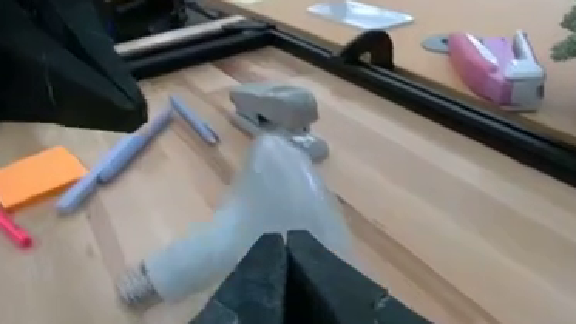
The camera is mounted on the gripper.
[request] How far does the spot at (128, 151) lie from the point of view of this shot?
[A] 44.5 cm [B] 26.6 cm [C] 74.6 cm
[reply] [A]
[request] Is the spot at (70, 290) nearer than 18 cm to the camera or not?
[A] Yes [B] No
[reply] [B]
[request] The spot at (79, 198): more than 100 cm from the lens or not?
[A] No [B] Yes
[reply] [A]
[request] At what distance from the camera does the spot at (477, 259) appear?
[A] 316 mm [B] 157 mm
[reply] [A]
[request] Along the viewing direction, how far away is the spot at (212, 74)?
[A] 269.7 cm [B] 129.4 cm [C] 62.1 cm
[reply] [C]
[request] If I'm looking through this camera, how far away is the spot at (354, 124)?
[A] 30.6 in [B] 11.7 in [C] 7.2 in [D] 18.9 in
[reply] [D]
